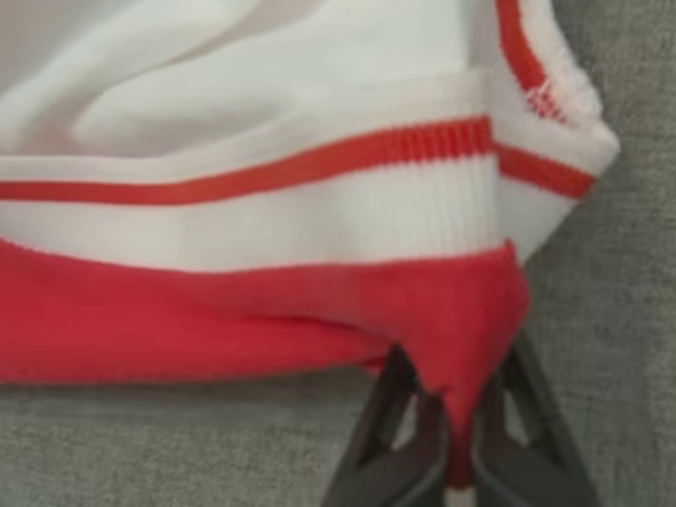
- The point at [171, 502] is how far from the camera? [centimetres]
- 15.6 centimetres
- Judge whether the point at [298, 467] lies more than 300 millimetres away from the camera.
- No
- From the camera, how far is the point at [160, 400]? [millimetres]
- 164 millimetres
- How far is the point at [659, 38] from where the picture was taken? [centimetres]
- 13.6 centimetres
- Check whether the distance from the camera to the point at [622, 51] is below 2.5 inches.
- No
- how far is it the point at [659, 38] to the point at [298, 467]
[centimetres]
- 9.5 centimetres
